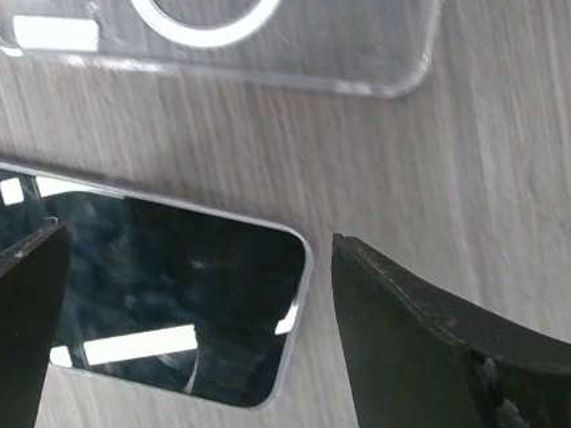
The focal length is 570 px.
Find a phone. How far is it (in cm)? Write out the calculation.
Position in the image: (187, 283)
Opposite edges: (77, 369), (117, 189)
Apparent size = √((117 - 77)² + (369 - 189)²) = 184 px
Actual size ≈ 7.1 cm
Depth = focal length · actual size / apparent size = 570 · 7.1 / 184 = 22.0 cm
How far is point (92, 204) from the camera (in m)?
0.203
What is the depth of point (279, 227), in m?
0.197
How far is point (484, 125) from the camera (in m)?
0.188
